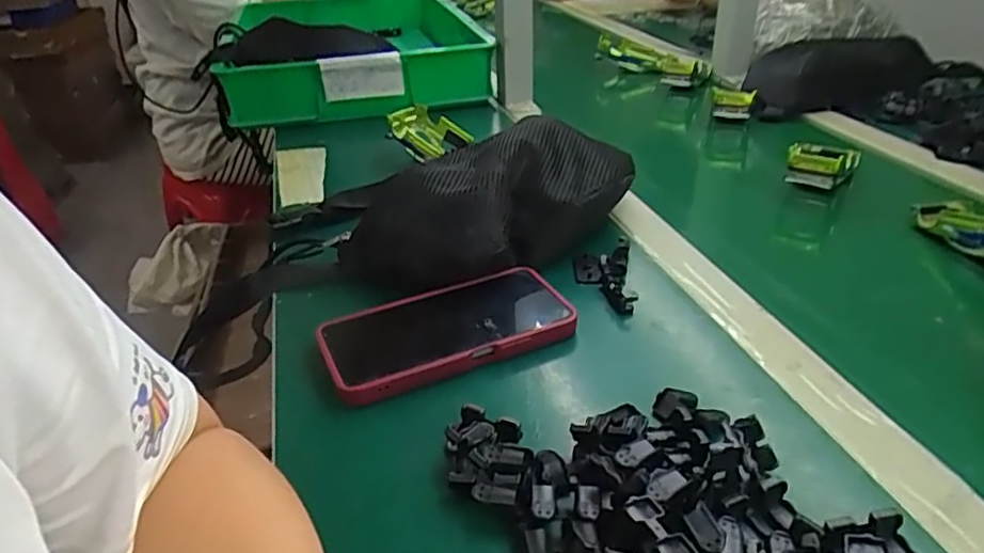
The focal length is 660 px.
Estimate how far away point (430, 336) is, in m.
0.448
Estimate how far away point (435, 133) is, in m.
0.712
